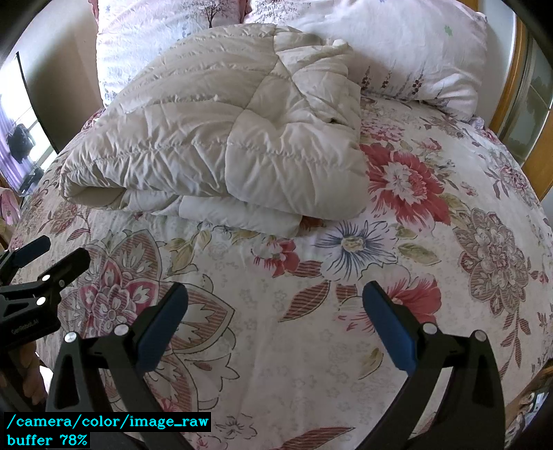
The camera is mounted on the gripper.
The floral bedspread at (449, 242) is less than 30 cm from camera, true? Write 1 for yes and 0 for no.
1
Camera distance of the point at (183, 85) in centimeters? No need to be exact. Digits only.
12
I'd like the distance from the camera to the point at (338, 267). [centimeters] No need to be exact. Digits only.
13
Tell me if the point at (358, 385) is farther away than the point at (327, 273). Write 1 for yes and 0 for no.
0
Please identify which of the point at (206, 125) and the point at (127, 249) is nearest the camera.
point at (206, 125)
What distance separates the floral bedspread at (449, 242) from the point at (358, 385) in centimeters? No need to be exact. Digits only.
14
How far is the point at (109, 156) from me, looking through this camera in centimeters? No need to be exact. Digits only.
10
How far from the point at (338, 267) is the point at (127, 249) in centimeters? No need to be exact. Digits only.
17
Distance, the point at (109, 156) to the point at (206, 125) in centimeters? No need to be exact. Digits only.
7
